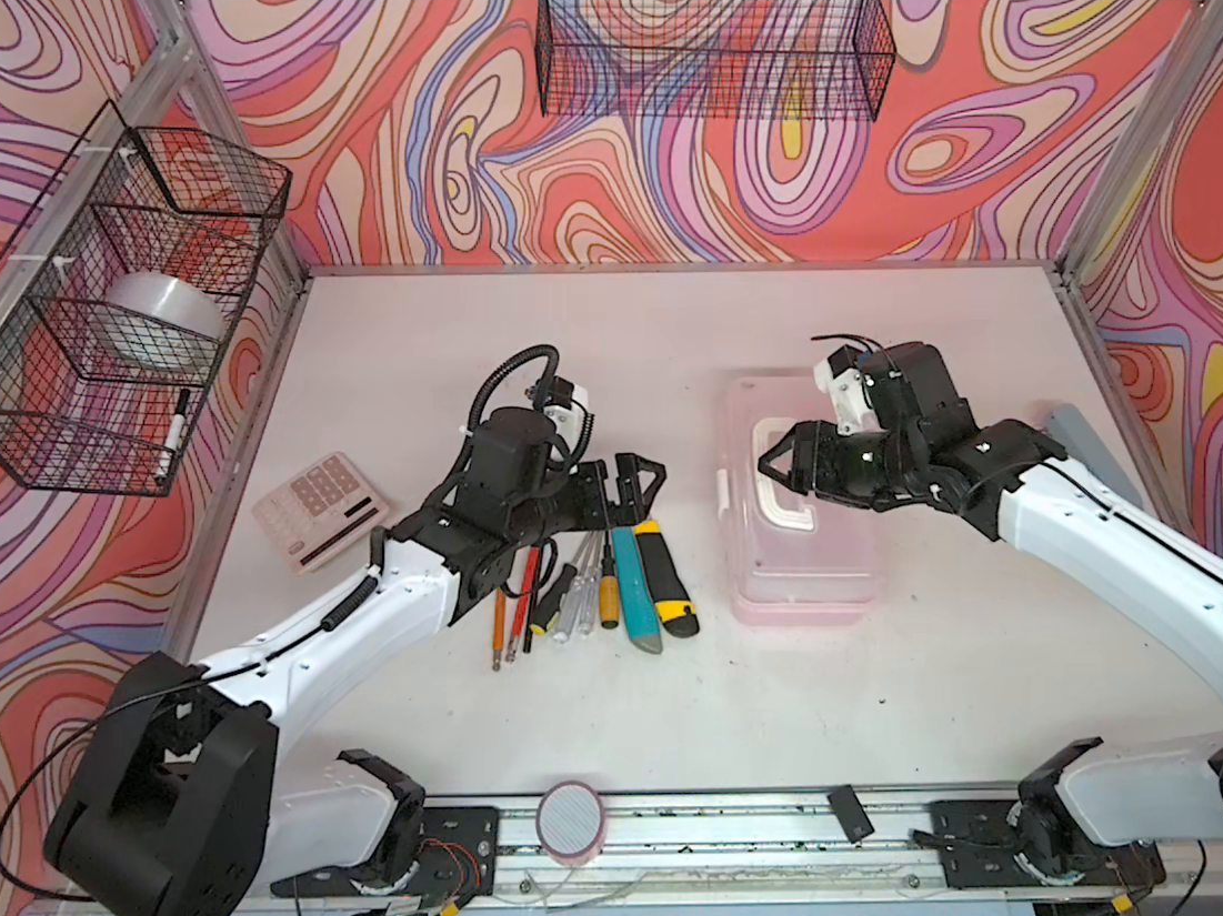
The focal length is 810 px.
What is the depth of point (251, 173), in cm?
87.5
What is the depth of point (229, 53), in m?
1.003
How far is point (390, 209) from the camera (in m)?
1.192
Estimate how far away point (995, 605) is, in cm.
90.5
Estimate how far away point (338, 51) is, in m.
1.012
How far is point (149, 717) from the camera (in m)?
0.421
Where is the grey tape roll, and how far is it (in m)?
(158, 298), 0.755 m
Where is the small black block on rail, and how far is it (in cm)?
(855, 824), 76.4 cm
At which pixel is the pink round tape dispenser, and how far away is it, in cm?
(572, 824), 71.5 cm
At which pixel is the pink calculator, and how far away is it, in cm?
(322, 509), 95.1 cm
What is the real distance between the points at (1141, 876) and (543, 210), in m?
1.020
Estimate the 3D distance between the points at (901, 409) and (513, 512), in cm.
32.4
